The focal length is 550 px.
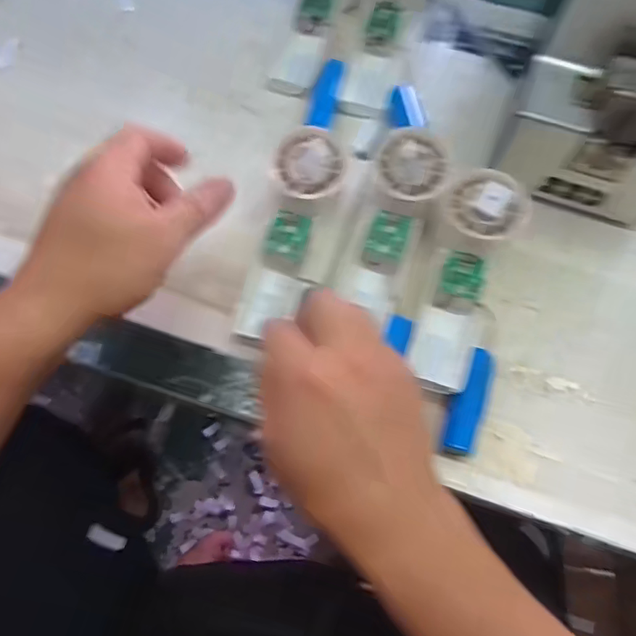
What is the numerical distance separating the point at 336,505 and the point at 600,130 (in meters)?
0.299

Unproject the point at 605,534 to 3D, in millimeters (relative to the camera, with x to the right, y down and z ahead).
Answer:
(184, 140, 356)

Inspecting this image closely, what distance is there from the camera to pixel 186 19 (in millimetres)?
503

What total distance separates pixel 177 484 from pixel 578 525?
83.5cm

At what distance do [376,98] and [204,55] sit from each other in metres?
0.159

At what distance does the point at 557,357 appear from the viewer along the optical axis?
40.4 cm

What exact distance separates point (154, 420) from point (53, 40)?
735mm

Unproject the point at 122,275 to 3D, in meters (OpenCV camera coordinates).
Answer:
(-0.106, -0.022, 0.291)

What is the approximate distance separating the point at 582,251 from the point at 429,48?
0.228m

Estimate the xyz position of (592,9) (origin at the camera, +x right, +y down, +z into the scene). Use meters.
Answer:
(0.170, -0.192, 0.356)

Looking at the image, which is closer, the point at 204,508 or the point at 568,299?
the point at 568,299

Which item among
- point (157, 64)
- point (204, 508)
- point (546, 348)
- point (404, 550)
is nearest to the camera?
point (404, 550)

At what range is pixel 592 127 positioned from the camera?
37.4 cm

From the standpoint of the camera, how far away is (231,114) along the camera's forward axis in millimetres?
479

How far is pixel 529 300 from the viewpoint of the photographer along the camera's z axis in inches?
16.38

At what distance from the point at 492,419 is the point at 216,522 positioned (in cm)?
77.1

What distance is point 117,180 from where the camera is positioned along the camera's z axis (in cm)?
29.7

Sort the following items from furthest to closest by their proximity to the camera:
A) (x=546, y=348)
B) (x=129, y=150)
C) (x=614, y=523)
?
(x=546, y=348)
(x=614, y=523)
(x=129, y=150)

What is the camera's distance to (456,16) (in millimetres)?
515

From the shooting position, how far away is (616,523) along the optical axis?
0.358 meters

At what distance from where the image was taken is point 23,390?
0.290 meters

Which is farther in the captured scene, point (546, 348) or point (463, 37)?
point (463, 37)
